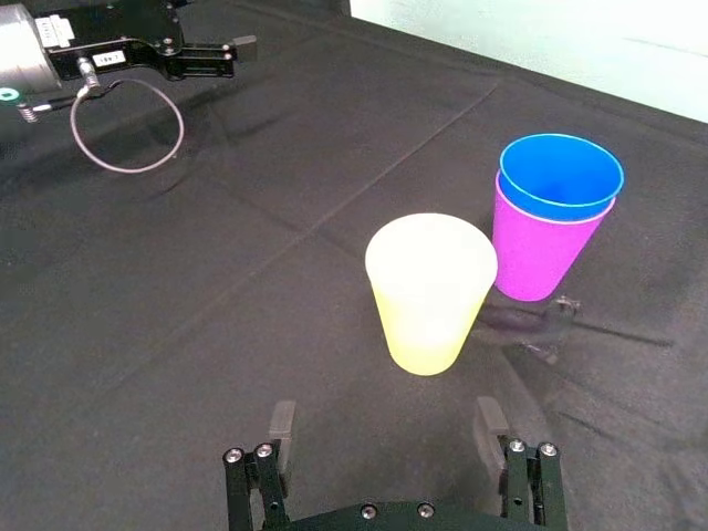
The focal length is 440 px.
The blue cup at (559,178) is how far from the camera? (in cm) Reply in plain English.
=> The depth of the blue cup at (559,178) is 27.0 centimetres.
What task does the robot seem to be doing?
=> It seems to be stacking cups.
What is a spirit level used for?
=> Checking if a surface is level.
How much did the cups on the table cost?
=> Can't tell from the photo.
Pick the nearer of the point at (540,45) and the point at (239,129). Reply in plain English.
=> The point at (540,45) and the point at (239,129) differ in depth, and the closer of them is the point at (239,129).
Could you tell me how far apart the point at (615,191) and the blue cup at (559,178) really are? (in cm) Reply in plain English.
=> Measured point to point, the point at (615,191) and the blue cup at (559,178) are 5.4 centimetres apart.
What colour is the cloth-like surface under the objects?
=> The surface is dark grey or black.
